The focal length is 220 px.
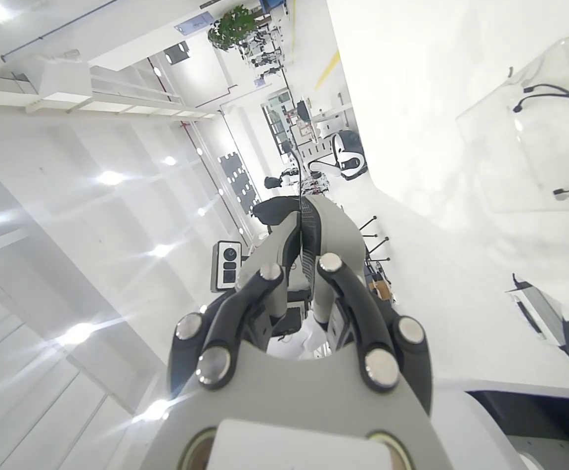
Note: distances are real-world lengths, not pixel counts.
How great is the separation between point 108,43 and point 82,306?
4.58m

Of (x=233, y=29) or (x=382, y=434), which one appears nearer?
(x=382, y=434)

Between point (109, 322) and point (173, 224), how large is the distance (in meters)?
2.28

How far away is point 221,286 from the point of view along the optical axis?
0.30 meters

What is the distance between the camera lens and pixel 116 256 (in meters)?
4.59

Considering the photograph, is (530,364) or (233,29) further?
(233,29)

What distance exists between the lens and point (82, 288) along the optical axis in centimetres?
423.1

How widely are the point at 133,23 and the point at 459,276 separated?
5.83 m

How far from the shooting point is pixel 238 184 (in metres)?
7.33

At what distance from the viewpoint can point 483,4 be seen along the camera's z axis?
14.7 centimetres

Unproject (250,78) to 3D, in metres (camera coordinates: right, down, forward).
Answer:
(-0.937, -4.452, 5.813)

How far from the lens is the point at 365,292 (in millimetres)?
77

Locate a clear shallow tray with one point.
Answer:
[487,114]

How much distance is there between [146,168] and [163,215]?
3.934 ft

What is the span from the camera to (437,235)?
1.74 meters

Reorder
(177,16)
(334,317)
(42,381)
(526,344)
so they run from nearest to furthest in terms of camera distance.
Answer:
(334,317) → (526,344) → (177,16) → (42,381)

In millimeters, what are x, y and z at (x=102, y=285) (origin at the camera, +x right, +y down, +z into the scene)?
(-3242, 849, 4350)

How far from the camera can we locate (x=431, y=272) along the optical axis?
2144 mm
